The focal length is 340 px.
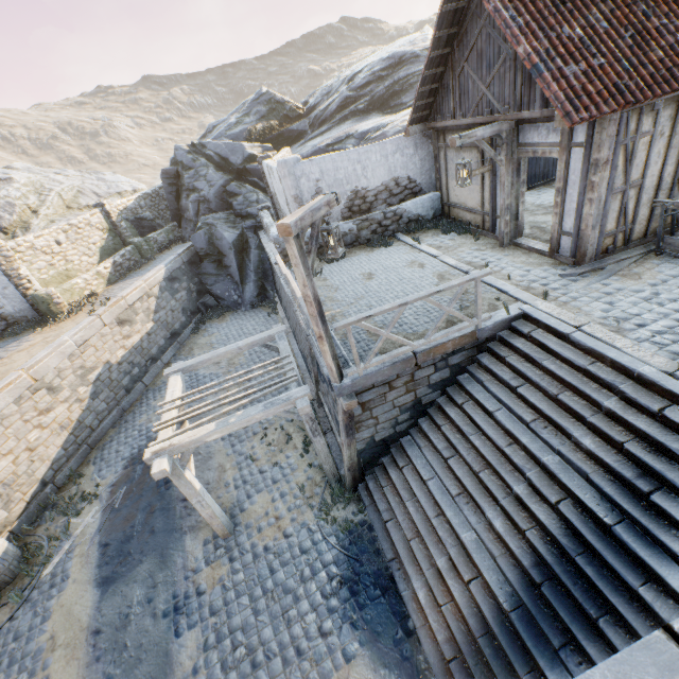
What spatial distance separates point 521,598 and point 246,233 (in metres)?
17.6

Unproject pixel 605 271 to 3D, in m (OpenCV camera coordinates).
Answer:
(5.54, -1.43, 7.08)

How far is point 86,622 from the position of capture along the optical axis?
7.09 meters

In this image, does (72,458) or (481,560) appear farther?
(72,458)

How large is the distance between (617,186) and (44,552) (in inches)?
620

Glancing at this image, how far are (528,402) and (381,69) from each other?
2438 cm

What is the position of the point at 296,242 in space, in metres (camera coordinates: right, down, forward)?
(-0.61, -1.37, 4.80)

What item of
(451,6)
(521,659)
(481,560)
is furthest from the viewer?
(451,6)

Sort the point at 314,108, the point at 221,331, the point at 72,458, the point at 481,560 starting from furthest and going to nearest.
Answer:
the point at 314,108, the point at 221,331, the point at 72,458, the point at 481,560

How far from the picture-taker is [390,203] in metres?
12.0

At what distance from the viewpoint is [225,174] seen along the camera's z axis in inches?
740

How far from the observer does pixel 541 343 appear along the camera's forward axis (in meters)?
6.16

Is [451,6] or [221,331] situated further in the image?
[221,331]

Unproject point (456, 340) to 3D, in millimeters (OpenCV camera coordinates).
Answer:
(2261, 10, 6547)

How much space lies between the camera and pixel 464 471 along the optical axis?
6234mm

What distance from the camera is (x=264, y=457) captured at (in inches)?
375

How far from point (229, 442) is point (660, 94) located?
12.4 meters

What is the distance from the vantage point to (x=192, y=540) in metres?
8.01

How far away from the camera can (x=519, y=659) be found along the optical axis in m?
4.49

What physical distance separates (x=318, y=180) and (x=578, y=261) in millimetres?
7948

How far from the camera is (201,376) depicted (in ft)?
45.3

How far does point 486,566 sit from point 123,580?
774 centimetres

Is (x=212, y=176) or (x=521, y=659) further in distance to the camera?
(x=212, y=176)
